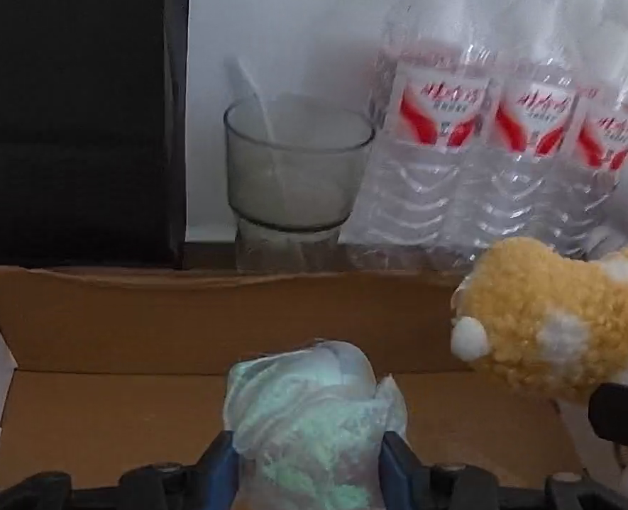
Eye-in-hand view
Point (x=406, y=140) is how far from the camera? It's about 301 millimeters away.
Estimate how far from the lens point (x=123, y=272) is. Looks like 234 millimeters.
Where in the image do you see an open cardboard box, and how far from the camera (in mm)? (x=116, y=329), 246 millimeters
